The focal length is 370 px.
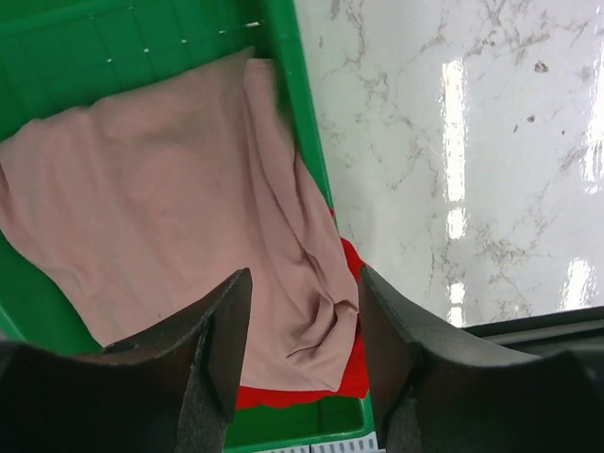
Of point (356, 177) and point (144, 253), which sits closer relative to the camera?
point (144, 253)

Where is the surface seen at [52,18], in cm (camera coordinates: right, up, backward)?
(-15.9, 13.0, -22.8)

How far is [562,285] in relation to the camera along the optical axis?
12.74 inches

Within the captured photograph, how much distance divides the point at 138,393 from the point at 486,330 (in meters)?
0.36

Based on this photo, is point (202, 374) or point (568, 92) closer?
point (202, 374)

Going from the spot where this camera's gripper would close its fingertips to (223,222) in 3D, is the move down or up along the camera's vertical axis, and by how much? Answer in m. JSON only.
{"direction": "up", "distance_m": 0.022}

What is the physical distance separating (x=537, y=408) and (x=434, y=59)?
0.25 metres

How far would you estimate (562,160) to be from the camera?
274 millimetres

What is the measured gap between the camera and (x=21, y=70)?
239 mm

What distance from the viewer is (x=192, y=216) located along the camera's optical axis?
8.81 inches

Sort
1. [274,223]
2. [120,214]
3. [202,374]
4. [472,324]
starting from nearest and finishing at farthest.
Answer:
[202,374]
[274,223]
[120,214]
[472,324]

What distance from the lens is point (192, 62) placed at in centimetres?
23.9

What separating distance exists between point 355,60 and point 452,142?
0.299 feet

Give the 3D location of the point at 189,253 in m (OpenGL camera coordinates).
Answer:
(-0.073, -0.016, -0.229)

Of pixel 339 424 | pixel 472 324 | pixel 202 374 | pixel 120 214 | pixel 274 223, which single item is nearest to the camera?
pixel 202 374

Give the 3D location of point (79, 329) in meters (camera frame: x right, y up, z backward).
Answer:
(-0.189, -0.085, -0.305)

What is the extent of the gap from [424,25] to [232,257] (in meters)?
0.19

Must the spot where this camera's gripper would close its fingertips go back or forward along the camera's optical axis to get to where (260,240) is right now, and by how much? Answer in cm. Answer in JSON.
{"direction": "forward", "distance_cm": 6.5}

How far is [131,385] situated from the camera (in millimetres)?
49

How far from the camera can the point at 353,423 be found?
31.7 cm

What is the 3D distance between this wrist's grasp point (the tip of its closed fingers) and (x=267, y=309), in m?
0.08

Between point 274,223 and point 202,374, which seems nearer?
point 202,374

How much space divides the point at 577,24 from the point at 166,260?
0.30m

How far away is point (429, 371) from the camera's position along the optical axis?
0.201 ft

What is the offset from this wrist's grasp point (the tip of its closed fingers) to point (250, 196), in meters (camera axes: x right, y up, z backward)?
(-0.031, 0.036, -0.064)

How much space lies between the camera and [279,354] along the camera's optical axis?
0.22 metres
